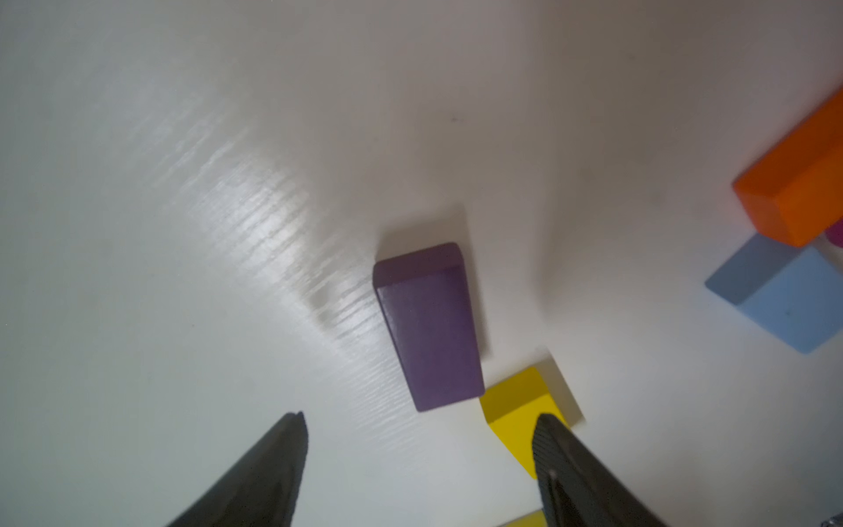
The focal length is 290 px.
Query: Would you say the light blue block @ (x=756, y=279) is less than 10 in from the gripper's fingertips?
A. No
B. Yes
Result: B
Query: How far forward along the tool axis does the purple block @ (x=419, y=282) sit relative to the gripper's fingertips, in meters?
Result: 0.017 m
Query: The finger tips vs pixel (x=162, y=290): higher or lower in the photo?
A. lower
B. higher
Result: A
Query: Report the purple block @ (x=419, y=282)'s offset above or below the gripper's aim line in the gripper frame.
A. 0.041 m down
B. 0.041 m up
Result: B
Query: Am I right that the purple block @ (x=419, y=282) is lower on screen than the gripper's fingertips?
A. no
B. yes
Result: A
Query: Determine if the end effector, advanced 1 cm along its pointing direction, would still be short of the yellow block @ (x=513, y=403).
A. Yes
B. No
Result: A
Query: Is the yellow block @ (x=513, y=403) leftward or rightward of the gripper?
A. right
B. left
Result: A
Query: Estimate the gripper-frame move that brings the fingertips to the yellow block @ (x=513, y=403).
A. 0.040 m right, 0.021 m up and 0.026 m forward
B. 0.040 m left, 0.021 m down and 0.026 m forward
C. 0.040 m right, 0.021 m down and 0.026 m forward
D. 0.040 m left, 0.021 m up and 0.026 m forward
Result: C
